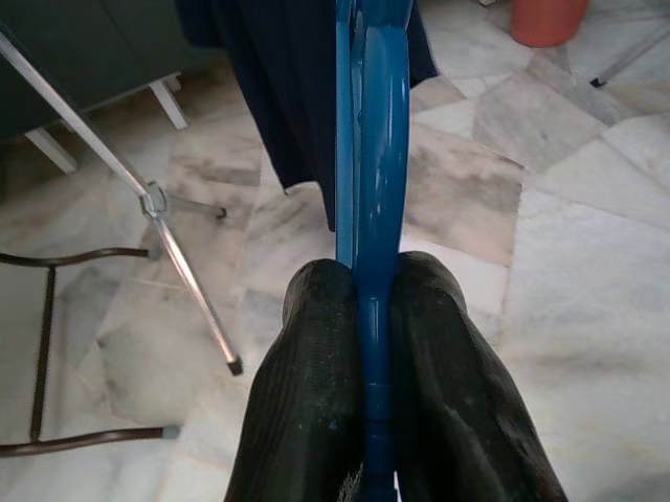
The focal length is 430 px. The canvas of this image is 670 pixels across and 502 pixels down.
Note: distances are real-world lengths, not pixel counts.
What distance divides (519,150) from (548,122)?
0.12 metres

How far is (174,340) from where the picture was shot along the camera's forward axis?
92.5cm

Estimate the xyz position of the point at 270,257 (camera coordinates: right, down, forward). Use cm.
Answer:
(-15.7, 1.4, 99.9)

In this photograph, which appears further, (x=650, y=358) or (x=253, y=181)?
(x=253, y=181)

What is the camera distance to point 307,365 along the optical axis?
0.198 ft

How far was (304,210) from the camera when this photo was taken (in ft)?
3.48

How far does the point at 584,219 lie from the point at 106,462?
42.56 inches

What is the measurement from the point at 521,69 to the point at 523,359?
84.2cm

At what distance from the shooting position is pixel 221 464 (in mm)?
764

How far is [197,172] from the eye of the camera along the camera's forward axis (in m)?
1.23

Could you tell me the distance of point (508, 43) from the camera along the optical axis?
4.132 feet

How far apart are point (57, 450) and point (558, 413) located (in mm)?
848

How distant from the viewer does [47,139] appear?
125.0 cm

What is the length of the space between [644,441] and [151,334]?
3.106 ft

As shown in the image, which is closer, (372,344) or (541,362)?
(372,344)

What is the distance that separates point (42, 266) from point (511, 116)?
46.31 inches

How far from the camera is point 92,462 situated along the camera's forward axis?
32.11 inches

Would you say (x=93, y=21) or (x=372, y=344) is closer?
(x=372, y=344)

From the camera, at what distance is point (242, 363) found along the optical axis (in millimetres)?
863

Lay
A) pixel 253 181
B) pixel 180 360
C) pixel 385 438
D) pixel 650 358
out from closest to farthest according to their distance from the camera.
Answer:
pixel 385 438 → pixel 650 358 → pixel 180 360 → pixel 253 181

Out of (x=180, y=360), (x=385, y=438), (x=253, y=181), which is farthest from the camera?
(x=253, y=181)

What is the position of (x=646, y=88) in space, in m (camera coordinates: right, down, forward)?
(0.771, -0.408, 1.050)

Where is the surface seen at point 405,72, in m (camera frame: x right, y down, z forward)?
(0.012, -0.031, 0.073)
